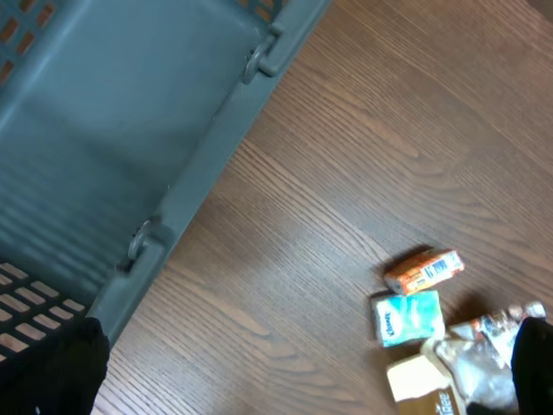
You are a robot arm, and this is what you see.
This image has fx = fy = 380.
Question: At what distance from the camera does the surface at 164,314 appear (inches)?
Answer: Somewhere near 17.1 in.

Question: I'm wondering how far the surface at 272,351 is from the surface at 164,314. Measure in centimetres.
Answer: roughly 13.3 cm

